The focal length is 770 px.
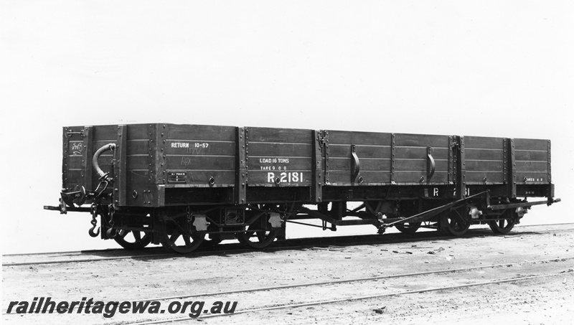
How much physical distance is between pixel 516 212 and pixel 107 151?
11540 mm

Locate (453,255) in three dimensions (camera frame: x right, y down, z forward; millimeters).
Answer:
(3507, 1946, 16156)

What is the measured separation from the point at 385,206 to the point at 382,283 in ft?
21.8

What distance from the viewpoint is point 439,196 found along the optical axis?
19500 millimetres

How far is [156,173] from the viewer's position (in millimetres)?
14328

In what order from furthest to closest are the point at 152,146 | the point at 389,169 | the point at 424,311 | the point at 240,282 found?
the point at 389,169 > the point at 152,146 > the point at 240,282 > the point at 424,311

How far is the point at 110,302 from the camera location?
9859 millimetres

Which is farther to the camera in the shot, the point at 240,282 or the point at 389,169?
the point at 389,169

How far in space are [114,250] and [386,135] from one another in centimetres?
661

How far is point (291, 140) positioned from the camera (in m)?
16.1

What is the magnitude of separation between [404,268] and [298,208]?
3.78m

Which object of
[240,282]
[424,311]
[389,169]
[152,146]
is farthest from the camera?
[389,169]

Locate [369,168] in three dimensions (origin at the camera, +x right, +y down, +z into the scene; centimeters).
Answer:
(187, 15, 1748)

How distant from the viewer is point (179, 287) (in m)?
11.5

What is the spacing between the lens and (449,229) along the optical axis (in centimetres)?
2020

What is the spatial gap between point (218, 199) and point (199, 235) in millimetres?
833

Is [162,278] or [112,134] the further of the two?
[112,134]

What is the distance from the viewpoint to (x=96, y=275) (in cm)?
1245

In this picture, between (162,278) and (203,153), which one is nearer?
(162,278)

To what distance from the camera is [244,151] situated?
1537 centimetres

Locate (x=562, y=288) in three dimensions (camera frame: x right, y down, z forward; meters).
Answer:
(4.31, 1.96, 12.02)

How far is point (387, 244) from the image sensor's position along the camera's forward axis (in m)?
18.0

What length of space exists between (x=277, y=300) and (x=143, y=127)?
5.47 metres
